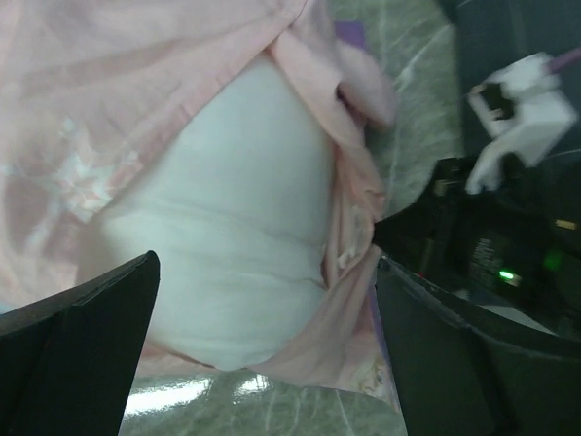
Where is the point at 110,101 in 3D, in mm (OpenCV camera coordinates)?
(-103, -67, 215)

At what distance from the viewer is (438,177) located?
0.26m

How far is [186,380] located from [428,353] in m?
0.35

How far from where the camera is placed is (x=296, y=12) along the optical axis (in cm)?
27.4

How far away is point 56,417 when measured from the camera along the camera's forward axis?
8.2 centimetres

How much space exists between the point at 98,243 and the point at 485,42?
0.40 metres

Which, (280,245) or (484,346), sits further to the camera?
(280,245)

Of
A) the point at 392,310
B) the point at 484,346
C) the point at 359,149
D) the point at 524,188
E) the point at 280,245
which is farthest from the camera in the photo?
the point at 359,149

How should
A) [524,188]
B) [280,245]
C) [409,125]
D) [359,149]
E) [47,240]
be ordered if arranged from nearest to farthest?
[47,240] → [524,188] → [280,245] → [359,149] → [409,125]

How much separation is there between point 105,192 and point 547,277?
25.3 centimetres

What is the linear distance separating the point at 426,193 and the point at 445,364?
206 mm

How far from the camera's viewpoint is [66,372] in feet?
0.28

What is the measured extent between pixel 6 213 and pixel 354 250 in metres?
0.25

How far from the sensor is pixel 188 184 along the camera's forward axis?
0.23 m

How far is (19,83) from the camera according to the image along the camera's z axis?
20.1cm

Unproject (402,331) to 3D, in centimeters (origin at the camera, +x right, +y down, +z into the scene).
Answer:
(3.4, 3.5, 11.7)

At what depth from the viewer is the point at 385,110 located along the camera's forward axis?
1.192ft

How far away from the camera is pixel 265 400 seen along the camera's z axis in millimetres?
388

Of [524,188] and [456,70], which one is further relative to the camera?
[456,70]

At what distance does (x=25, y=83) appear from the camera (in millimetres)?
202

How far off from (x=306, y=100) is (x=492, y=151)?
0.13 m

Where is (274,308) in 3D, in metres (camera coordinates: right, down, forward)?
(-0.011, 0.061, 0.260)

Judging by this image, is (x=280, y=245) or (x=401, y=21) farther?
(x=401, y=21)
